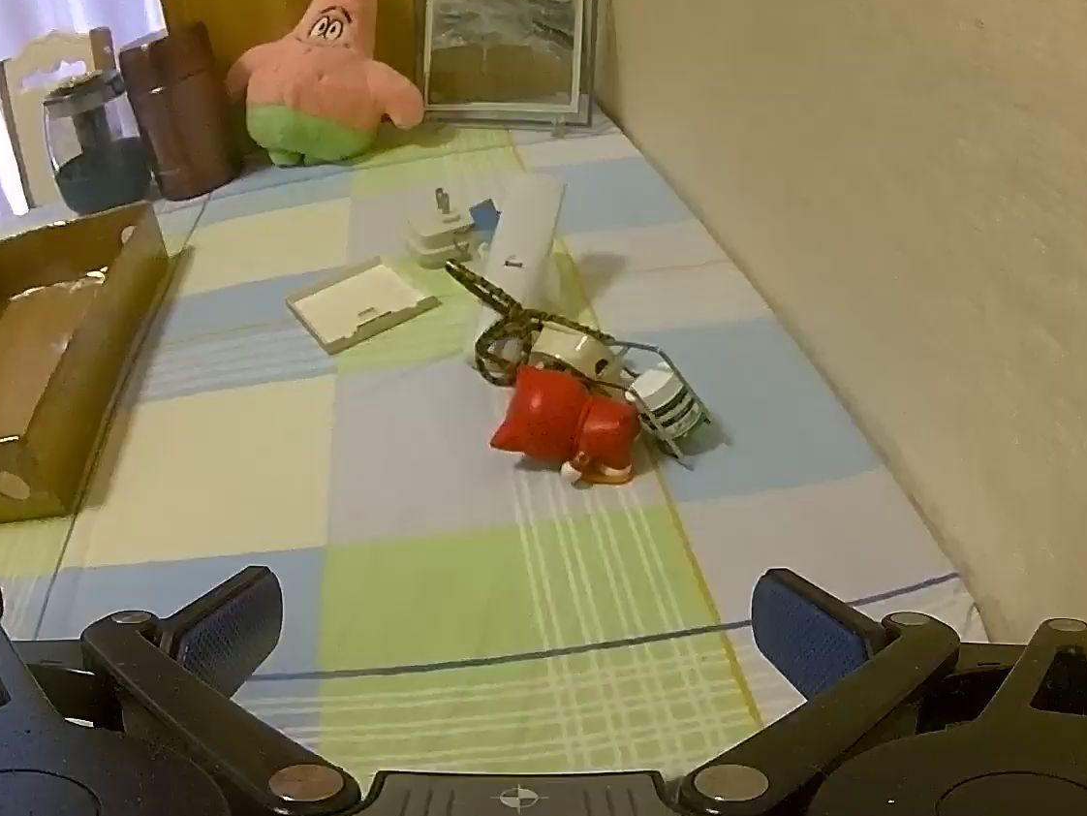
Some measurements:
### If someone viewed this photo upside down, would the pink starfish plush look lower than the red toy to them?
yes

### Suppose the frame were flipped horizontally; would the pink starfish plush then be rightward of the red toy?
yes

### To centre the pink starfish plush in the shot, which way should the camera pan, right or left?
left

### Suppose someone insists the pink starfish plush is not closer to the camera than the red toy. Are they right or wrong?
right

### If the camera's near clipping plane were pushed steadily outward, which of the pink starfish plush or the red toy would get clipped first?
the red toy

